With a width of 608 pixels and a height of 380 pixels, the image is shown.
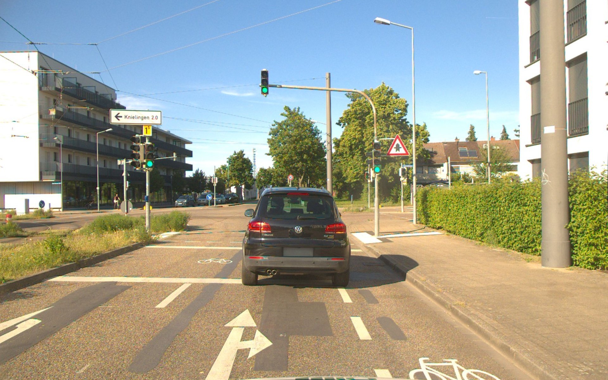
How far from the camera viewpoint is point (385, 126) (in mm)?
48698

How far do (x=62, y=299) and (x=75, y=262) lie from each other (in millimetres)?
3266

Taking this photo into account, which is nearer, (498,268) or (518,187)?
(498,268)

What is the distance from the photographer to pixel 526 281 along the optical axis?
831 centimetres

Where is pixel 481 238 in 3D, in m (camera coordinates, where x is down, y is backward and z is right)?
(1.46, -15.08, 5.09)

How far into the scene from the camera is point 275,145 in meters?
69.7

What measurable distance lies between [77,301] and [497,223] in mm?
10393

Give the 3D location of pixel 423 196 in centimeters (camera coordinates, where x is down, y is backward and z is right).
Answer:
(37, -2111, 473)

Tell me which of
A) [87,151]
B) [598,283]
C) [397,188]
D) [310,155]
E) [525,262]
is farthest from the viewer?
[310,155]

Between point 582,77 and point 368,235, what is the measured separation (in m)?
8.60

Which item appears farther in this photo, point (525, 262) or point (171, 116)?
point (171, 116)

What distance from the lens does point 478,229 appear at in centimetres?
1508

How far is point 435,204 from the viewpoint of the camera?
19.1 meters

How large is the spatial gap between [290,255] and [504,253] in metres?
6.37

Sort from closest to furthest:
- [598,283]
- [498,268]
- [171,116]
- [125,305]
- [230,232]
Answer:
[125,305] → [598,283] → [498,268] → [171,116] → [230,232]

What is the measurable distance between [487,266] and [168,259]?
703cm

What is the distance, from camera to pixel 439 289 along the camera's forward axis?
310 inches

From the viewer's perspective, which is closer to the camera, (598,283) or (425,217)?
(598,283)

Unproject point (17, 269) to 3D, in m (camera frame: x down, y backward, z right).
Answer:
(1.46, -9.43, -5.38)

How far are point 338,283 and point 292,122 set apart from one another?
58529mm

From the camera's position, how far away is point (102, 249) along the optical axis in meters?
12.1

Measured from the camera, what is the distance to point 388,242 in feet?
52.7

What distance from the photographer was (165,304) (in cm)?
705
